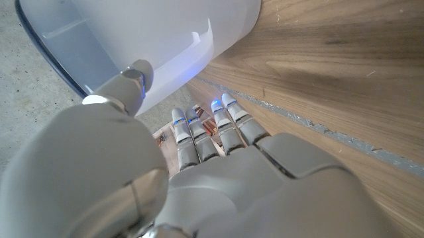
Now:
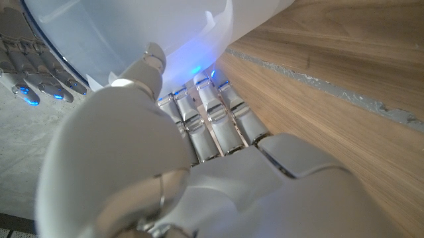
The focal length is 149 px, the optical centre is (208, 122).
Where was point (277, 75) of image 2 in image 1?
[246, 102]
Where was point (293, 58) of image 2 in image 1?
[254, 89]
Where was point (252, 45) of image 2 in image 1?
[226, 79]
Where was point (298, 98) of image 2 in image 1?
[264, 120]
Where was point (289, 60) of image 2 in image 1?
[252, 91]
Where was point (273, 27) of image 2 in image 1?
[237, 68]
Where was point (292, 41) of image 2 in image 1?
[251, 78]
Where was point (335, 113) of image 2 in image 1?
[288, 129]
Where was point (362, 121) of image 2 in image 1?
[304, 134]
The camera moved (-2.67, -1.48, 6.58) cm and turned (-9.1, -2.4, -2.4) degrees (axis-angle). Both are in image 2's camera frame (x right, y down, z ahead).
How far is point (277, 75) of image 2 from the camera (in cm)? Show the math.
In image 1: (246, 102)
Lens distortion: small
Corrected for the turn = (246, 102) rotated by (9.1, 2.4, 2.4) degrees = (256, 79)
Parallax in x = 256 − 277 = -21 px
Pixels from centre = 256 − 208 = 48 px
Depth = (focal length × move right − pixels from centre × move ahead) / parallax = (149 × (-2.67) − 48 × 6.58) / (-21) = (-397.83 − 315.84) / (-21) = -713.67 / (-21) = 34.0 cm
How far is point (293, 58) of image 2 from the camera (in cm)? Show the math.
In image 1: (254, 89)
Lens distortion: small, but non-square pixels can throw off triangulation
Estimated depth ≈ 27.6 cm
